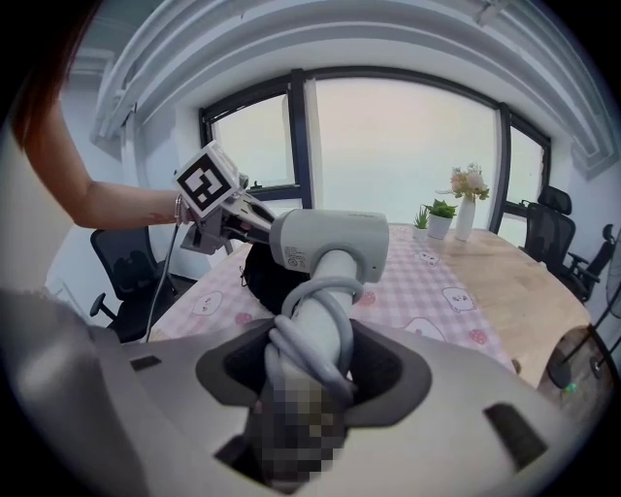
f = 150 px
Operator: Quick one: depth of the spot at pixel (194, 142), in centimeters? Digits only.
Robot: 88.4
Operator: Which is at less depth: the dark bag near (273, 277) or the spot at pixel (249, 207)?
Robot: spot at pixel (249, 207)
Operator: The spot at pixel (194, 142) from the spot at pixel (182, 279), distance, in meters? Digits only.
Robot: 1.544
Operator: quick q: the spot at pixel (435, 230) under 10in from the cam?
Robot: no
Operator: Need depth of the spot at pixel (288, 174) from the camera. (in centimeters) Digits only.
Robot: 106.7
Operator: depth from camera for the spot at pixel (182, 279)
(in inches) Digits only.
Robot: 57.3
